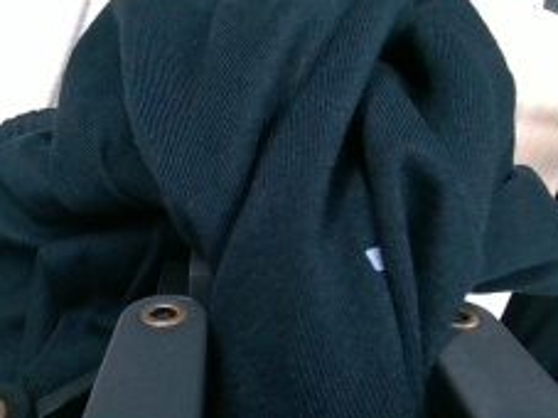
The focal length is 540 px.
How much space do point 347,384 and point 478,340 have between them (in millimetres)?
22

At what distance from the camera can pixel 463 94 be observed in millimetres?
87

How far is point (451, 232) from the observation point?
0.078 m

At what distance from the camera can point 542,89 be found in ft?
1.244

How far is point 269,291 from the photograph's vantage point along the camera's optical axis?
0.073 meters

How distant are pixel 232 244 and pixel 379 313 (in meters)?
0.023

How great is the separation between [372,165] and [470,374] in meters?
0.032

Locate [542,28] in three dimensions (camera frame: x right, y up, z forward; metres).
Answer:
(0.198, 0.136, 0.423)

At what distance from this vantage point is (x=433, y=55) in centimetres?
9.0

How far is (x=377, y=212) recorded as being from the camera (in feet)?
0.258

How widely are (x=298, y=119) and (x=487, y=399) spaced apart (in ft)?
0.149

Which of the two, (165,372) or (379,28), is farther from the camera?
(379,28)

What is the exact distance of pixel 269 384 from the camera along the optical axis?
6.9cm

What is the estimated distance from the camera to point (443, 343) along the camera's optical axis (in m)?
0.074

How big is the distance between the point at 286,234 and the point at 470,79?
0.133ft

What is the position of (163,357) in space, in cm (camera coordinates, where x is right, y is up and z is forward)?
(-1.5, -1.9, 6.8)

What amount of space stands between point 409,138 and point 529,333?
34.7 cm

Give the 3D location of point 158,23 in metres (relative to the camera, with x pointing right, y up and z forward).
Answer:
(-0.021, 0.032, 0.092)

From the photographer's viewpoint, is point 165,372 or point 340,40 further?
point 340,40

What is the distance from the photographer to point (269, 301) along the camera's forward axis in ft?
0.238
